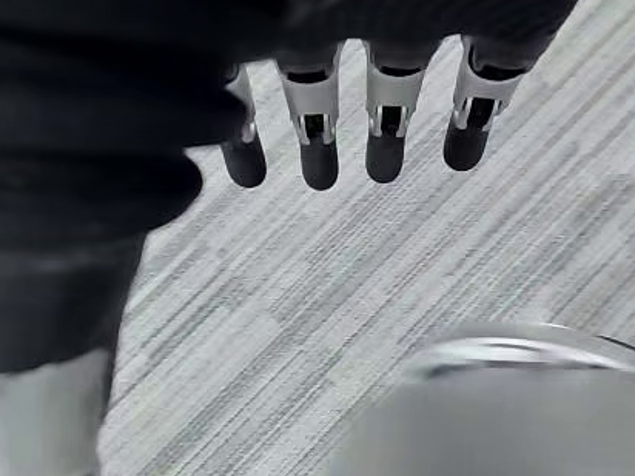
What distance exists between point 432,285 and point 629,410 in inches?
12.62

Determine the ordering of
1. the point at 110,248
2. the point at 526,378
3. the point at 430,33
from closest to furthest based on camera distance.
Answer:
the point at 110,248
the point at 430,33
the point at 526,378

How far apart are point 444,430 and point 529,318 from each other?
11.81 inches

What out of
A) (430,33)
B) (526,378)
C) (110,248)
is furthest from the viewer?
(526,378)

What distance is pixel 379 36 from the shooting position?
3.55 inches

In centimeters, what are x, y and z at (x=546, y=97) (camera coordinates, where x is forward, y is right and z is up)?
(54.4, 26.5, 16.2)

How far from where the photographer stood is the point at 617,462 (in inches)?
6.90

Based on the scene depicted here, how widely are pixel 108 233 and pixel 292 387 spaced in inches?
19.29

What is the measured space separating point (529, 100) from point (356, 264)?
0.28 meters

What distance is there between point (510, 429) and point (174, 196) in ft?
0.65

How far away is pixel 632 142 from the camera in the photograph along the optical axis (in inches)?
19.86

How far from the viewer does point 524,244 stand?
0.50m

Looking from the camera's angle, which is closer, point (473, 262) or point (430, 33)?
point (430, 33)

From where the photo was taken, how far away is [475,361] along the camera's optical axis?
0.807ft

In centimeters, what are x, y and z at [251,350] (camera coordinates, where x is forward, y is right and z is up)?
(54.3, -7.7, -13.3)

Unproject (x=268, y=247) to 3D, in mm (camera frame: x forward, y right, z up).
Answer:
(577, -60, -12)

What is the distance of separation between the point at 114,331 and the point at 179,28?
47 mm

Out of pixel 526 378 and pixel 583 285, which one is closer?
pixel 526 378

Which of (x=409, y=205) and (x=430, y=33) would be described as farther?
(x=409, y=205)

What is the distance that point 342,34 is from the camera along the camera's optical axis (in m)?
0.09

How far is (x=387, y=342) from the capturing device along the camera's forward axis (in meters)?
0.51

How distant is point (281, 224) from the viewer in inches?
22.94

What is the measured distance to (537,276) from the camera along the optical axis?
0.49m
